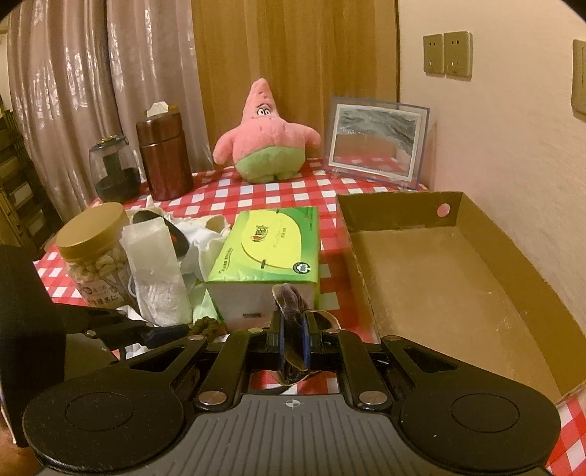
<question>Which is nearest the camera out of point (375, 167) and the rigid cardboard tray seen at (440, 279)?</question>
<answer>The closer one is the rigid cardboard tray seen at (440, 279).</answer>
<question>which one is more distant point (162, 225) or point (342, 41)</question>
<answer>The farther one is point (342, 41).</answer>
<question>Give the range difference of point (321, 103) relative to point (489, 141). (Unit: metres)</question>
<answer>0.303 metres.</answer>
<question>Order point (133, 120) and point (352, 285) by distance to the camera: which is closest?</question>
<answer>Point (352, 285).</answer>
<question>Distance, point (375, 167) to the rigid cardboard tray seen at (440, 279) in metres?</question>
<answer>I'd say 0.313 metres.</answer>
